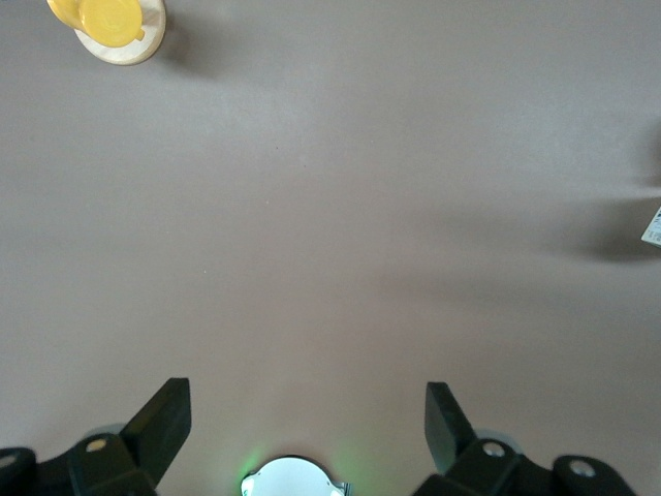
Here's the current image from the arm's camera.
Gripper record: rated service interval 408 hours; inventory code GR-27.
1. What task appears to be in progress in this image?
No specific task is evident, as the gripper is open above a mostly bare surface and is not holding anything.
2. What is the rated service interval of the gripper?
408 hours
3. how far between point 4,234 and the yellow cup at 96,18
424 millimetres
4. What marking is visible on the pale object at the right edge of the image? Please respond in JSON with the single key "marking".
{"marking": "small dark printed marks"}
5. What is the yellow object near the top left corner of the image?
It appears to be a yellow cup, though it is only partly in view.
